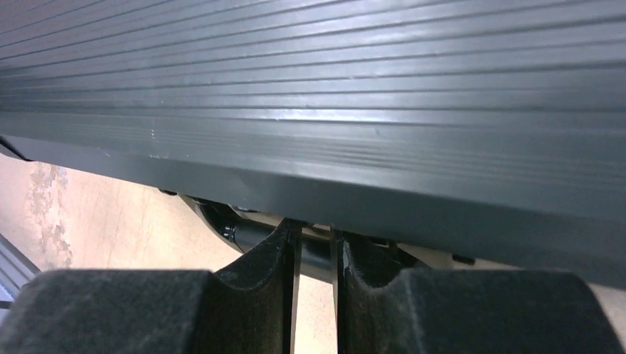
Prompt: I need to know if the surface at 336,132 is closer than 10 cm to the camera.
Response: Yes

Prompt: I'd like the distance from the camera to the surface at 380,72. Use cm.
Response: 7.2

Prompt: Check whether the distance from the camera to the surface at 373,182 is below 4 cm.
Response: No

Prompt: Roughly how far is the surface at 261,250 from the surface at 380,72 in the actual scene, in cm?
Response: 5.8

